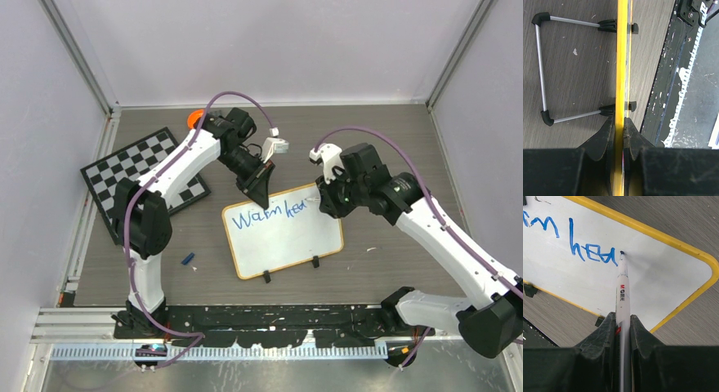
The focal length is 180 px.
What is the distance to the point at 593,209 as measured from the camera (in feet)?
0.46

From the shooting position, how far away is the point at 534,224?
185mm

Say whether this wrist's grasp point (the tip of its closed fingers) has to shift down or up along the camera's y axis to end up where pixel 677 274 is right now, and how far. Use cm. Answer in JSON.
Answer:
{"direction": "up", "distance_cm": 3.8}

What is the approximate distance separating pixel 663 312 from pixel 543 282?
19.7 centimetres

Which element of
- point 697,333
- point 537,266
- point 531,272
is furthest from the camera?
point 697,333

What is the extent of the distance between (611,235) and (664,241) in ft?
0.15

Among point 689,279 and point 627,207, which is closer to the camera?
point 689,279

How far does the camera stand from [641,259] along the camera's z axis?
0.17 metres

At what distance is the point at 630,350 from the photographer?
102 mm

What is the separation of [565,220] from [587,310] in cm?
18.7

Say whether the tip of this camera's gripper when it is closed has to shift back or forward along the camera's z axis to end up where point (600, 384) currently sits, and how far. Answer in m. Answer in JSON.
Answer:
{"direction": "back", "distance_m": 0.088}

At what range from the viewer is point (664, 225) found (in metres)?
0.30

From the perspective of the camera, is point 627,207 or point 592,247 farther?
point 627,207

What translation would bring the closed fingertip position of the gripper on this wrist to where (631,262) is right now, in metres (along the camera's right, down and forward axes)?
(0.009, -0.051, 0.028)

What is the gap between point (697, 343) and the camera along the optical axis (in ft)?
1.09

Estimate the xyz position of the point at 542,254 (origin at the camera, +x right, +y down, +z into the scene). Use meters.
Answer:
(-0.100, -0.050, 0.228)

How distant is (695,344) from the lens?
0.33 meters

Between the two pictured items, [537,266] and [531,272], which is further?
[531,272]

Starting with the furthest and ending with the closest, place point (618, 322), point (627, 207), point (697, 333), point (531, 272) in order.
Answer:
1. point (697, 333)
2. point (627, 207)
3. point (531, 272)
4. point (618, 322)

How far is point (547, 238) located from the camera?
195 mm

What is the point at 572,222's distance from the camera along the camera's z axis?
0.532ft

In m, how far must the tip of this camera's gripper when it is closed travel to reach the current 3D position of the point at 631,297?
0.08

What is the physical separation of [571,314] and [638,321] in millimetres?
252

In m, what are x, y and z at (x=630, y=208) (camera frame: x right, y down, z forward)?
(0.016, -0.148, 0.307)

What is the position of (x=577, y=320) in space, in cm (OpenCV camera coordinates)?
(-8.6, 5.3, 34.9)

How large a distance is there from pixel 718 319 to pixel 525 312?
37.2 centimetres

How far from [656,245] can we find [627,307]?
6.1cm
